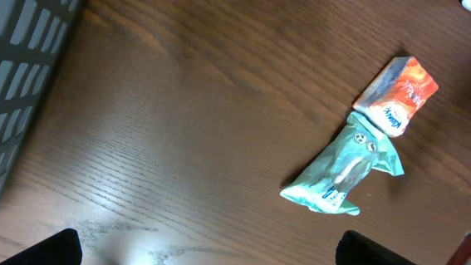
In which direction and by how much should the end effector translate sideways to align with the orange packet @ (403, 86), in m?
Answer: About 0.206 m to the right.
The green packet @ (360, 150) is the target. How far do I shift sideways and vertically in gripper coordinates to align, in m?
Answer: You'd move 0.162 m to the right and 0.052 m down.
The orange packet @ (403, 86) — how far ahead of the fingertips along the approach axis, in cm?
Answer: About 21.0 cm along the axis.
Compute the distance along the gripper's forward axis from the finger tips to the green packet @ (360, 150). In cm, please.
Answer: About 18.2 cm.
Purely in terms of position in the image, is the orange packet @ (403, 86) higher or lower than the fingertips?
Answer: In the image, the orange packet @ (403, 86) appears higher than the fingertips.
